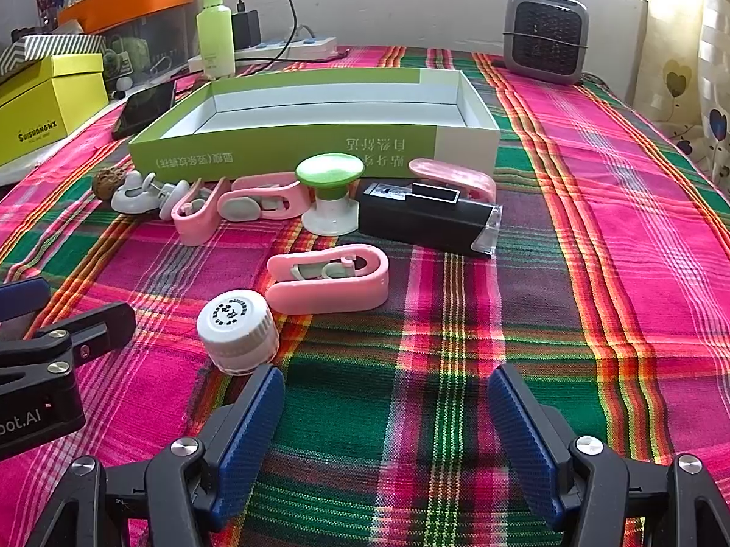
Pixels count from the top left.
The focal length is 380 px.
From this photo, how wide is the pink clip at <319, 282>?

2.5cm

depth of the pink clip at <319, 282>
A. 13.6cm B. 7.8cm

A

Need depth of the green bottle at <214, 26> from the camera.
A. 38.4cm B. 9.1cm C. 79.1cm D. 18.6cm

A

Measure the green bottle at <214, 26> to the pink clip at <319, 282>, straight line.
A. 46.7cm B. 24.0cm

A

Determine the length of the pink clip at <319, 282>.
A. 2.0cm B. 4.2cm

B

